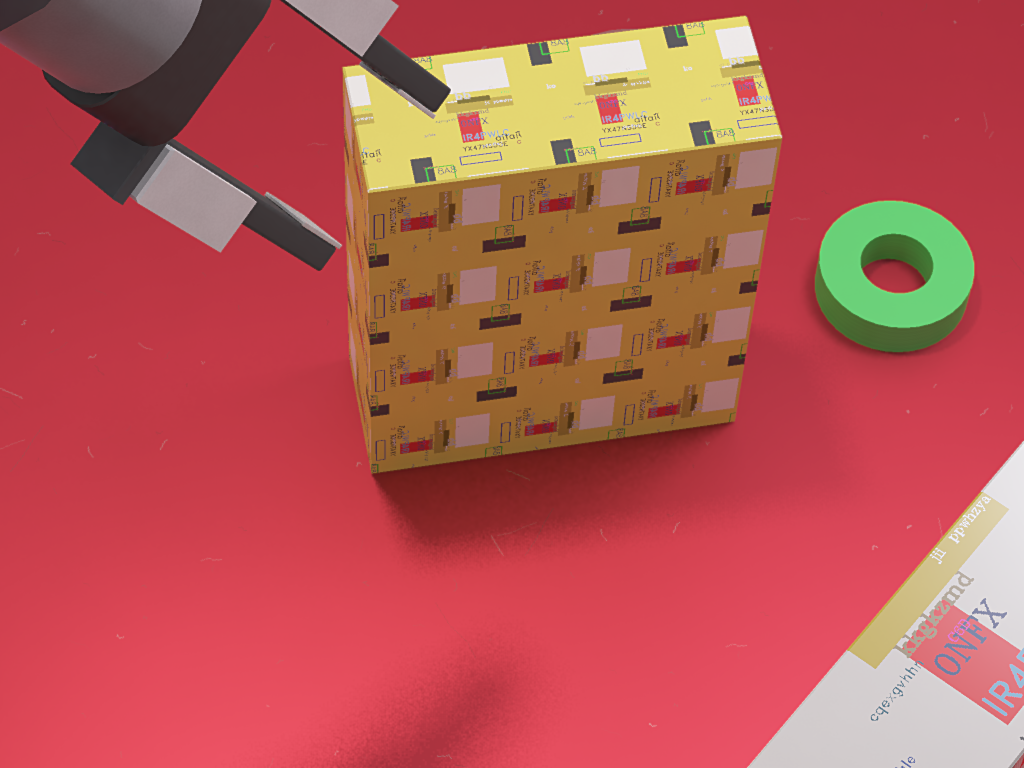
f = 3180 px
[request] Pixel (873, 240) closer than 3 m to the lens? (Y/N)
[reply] Y.
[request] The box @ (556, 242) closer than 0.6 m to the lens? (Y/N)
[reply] N.
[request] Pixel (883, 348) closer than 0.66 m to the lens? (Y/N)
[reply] N.
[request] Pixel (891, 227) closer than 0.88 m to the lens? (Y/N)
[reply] N.
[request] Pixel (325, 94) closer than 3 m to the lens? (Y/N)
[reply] Y.
